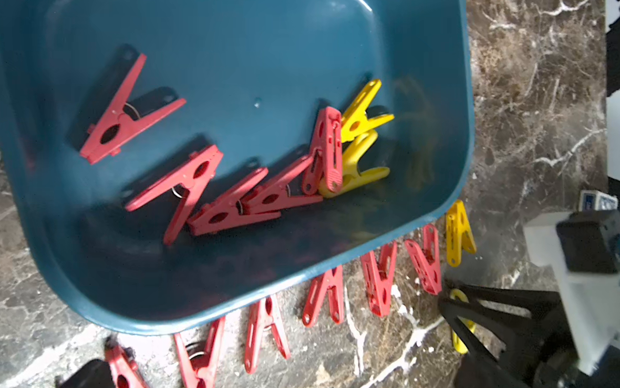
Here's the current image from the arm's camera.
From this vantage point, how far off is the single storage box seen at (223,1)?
0.197 m
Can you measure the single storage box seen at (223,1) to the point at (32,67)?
0.104 m
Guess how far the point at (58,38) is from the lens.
0.154 m
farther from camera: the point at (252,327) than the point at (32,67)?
Yep
